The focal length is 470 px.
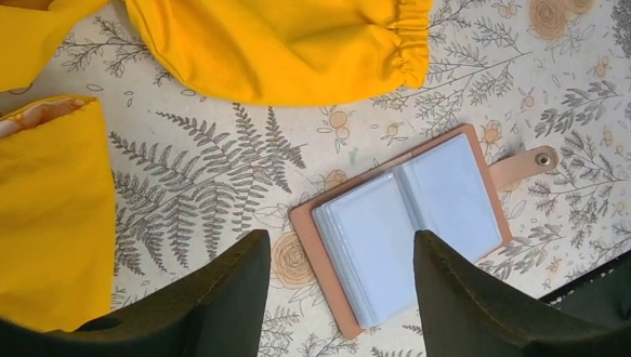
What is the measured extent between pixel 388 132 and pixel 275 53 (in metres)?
0.108

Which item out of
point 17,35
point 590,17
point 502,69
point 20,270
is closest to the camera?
point 17,35

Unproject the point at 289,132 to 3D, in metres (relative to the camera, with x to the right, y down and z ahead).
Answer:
(-0.017, -0.031, 0.314)

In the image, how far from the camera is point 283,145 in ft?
1.027

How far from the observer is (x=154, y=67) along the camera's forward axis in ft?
0.937

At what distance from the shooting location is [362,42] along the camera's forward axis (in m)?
0.301

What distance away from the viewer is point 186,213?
29.6cm

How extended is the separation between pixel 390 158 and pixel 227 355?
0.848ft

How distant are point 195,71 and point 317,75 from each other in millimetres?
71

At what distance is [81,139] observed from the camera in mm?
259

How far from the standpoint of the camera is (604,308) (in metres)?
0.415

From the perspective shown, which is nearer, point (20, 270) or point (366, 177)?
point (20, 270)

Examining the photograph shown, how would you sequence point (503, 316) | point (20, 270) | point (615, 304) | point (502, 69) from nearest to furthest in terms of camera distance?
point (503, 316)
point (20, 270)
point (502, 69)
point (615, 304)

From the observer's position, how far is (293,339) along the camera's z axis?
323 mm

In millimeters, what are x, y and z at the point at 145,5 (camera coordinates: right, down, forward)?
(-88, -90, 249)

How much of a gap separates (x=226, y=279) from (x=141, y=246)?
0.209 m

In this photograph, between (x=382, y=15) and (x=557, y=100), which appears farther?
(x=557, y=100)

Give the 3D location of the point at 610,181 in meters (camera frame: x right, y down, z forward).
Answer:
(0.276, 0.003, 0.412)

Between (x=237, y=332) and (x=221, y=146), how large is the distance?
208mm

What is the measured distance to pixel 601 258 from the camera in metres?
0.413

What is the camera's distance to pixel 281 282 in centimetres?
31.8

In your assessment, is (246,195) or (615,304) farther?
(615,304)

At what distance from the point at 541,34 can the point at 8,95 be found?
38.3 centimetres
